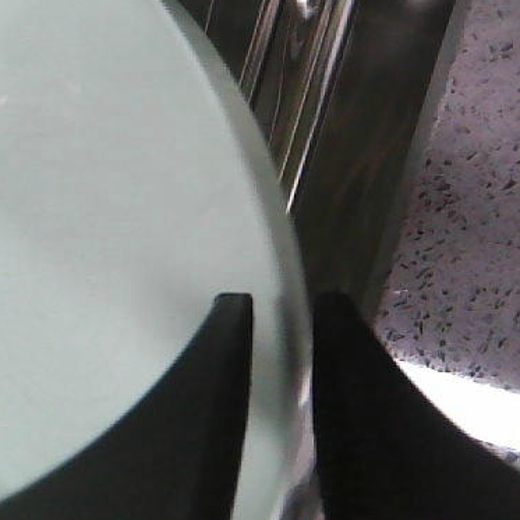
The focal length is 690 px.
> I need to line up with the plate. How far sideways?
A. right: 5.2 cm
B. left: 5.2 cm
B. left: 5.2 cm
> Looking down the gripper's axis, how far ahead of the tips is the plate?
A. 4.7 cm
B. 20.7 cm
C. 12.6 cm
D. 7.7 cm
A. 4.7 cm
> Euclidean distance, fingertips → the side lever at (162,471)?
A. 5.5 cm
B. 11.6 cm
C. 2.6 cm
A. 5.5 cm
